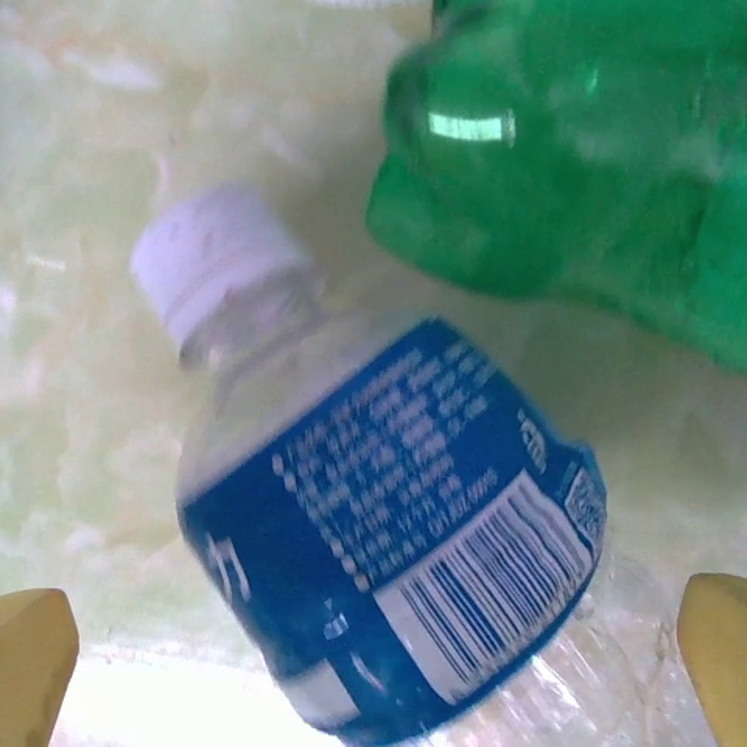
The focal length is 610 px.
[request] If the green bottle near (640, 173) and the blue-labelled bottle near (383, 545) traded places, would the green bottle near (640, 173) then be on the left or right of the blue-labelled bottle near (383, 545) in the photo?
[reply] left
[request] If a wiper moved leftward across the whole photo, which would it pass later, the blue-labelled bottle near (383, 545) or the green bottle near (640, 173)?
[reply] the blue-labelled bottle
